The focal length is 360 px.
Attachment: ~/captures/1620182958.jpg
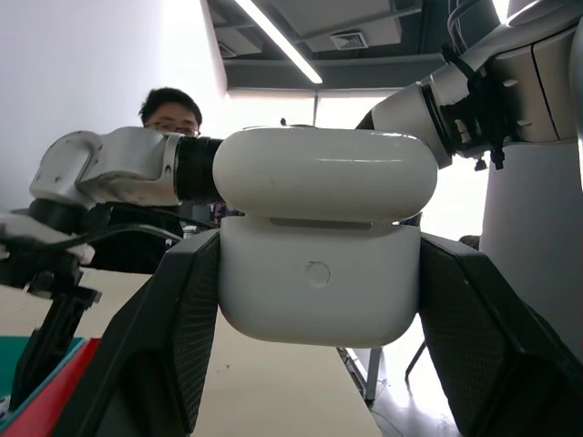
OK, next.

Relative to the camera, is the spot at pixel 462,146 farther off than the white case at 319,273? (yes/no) yes
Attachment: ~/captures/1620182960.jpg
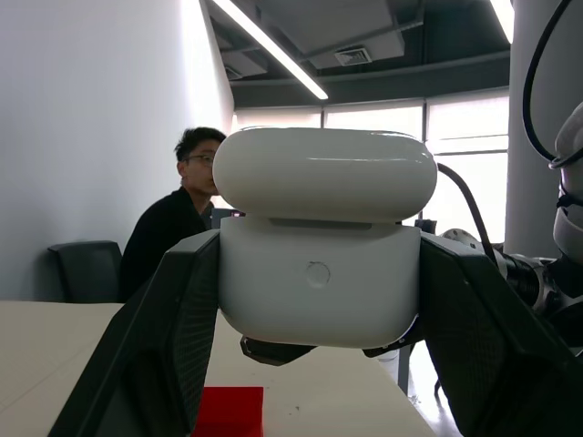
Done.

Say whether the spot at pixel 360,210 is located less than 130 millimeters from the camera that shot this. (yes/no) yes
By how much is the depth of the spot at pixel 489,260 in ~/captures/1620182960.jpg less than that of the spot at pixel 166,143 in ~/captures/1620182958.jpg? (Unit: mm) 215
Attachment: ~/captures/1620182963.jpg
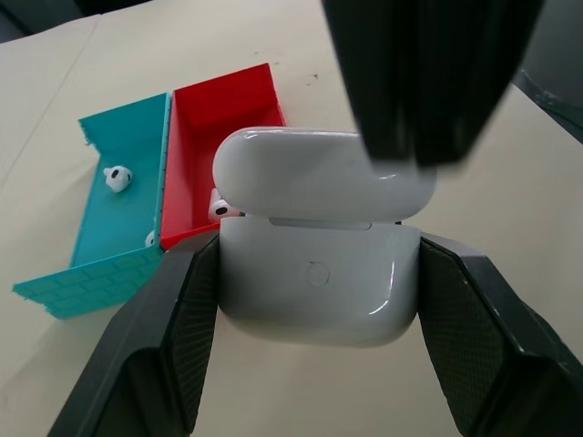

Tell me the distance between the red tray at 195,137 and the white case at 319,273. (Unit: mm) 267
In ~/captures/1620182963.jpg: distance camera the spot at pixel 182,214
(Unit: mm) 242
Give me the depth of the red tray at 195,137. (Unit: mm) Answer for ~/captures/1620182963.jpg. 320
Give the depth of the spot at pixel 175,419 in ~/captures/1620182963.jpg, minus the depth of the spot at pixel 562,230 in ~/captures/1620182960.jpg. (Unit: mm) -230
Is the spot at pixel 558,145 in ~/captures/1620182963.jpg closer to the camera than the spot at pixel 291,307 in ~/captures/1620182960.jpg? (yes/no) no
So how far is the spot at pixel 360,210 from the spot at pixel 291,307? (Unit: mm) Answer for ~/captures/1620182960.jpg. 28
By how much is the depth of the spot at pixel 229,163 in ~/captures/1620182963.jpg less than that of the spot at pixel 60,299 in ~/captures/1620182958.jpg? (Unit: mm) 174
